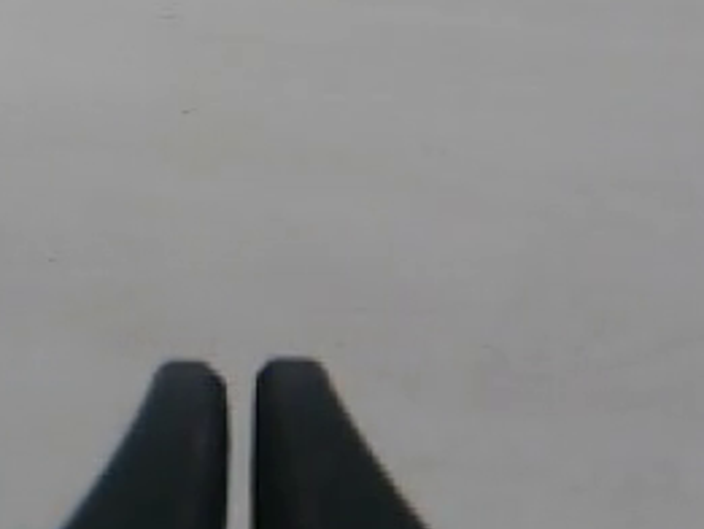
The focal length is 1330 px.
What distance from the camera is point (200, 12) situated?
1.911 feet

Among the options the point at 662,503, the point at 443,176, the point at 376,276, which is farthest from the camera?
the point at 443,176

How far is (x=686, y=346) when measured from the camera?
47.9 centimetres

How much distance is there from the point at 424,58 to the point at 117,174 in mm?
160

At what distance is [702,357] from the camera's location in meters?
0.48

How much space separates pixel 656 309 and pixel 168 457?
1.347 ft

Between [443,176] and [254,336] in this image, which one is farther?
[443,176]

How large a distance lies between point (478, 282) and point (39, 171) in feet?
0.55

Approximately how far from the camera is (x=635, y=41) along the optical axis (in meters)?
0.62

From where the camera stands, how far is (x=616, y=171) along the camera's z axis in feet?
1.79

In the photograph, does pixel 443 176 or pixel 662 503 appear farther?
pixel 443 176

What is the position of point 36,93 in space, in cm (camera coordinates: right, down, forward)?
(-12.6, -6.8, 52.1)

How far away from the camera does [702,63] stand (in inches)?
24.19

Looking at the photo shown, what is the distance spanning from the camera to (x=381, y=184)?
515mm

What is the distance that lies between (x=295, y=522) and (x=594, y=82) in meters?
0.52

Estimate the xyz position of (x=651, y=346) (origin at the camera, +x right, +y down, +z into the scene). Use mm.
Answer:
(103, 27, 476)

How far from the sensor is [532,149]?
54.7 cm

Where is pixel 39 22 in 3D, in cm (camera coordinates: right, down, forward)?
(-13.4, -10.3, 55.6)

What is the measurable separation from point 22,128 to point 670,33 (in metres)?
0.31

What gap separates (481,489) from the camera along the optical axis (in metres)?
0.42

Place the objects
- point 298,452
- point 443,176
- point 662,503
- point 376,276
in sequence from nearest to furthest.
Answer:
point 298,452
point 662,503
point 376,276
point 443,176

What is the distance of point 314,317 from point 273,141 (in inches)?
3.70

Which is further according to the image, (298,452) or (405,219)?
(405,219)
